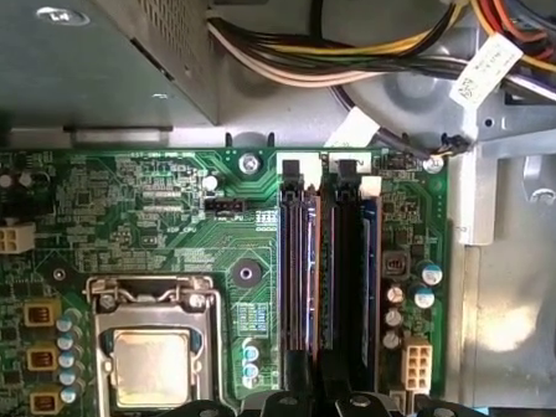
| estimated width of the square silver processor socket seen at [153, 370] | 3 cm |
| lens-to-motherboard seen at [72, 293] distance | 20 cm |
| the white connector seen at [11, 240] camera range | 18 cm |
